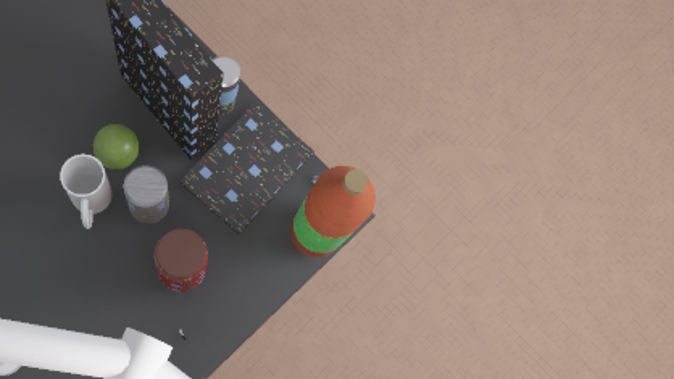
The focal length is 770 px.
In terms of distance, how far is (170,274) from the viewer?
1.087m

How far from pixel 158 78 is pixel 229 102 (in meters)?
0.187

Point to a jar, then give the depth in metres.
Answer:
[181, 260], 1.095 metres

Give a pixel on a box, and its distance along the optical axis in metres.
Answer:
(165, 63), 1.011 metres

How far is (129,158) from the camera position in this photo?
121.1 centimetres

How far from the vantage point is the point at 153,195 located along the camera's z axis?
1.128 metres

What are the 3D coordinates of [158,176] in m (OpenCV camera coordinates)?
(-0.269, -0.020, 1.137)

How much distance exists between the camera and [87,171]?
1209mm

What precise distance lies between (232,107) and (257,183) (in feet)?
0.454

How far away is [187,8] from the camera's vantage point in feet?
6.659

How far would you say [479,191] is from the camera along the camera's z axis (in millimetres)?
2049

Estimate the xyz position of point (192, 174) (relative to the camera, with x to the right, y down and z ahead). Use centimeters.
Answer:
(-24.1, -2.5, 126.0)

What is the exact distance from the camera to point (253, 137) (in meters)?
1.297

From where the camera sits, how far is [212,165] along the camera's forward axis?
1.270 metres
